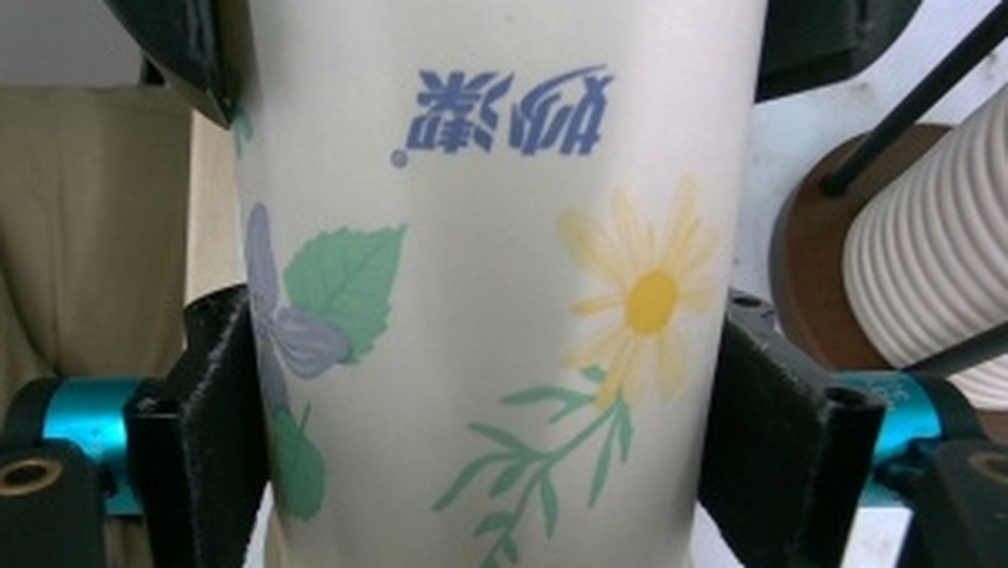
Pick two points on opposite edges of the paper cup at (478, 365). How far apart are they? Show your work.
True span ≈ 5.4 cm
Edge pixels: (262, 365), (712, 365)
Span in the image = 712 − 262 = 450 px
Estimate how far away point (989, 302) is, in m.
0.164
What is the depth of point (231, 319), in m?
0.097
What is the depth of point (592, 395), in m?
0.077
